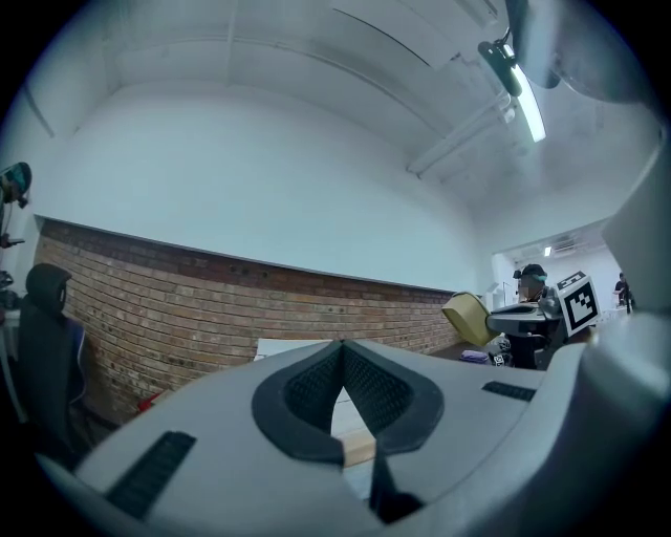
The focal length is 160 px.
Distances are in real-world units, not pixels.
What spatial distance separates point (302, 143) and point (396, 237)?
112.1cm

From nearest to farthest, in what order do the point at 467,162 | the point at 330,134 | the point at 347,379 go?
the point at 347,379 → the point at 330,134 → the point at 467,162

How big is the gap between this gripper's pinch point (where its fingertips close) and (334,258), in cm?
90.6

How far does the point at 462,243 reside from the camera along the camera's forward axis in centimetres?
200.2

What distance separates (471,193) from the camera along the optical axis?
7.535 feet

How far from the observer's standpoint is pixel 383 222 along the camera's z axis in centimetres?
127.8

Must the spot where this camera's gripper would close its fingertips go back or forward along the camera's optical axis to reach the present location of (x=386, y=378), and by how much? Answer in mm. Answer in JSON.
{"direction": "back", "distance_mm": 43}

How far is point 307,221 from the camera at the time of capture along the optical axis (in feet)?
3.21

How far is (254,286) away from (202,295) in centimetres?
31.3

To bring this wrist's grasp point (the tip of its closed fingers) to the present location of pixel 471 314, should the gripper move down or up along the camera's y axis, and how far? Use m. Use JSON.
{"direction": "down", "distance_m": 0.035}

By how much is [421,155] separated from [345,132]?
36.24 inches

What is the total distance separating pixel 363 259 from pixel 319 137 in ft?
3.75

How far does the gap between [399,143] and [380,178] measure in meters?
0.93

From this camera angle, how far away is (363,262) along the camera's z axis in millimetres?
1104

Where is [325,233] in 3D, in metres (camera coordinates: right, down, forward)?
(-0.075, -0.211, 1.016)

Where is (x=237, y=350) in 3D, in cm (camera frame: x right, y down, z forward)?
(-58.1, 49.8, 77.2)

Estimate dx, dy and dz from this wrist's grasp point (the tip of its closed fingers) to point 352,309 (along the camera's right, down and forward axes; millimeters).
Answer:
(109, 276, 1038)

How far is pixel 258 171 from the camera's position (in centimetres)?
88.7

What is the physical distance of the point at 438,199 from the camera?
75.08 inches

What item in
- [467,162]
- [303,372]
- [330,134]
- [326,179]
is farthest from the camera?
[467,162]

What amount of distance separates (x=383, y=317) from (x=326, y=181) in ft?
3.83

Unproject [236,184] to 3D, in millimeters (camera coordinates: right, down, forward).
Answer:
(-616, -501, 813)

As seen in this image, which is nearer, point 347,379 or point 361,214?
point 347,379

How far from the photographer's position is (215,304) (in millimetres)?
773

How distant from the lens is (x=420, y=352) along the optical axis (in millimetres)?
1398

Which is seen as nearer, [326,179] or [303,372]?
[303,372]
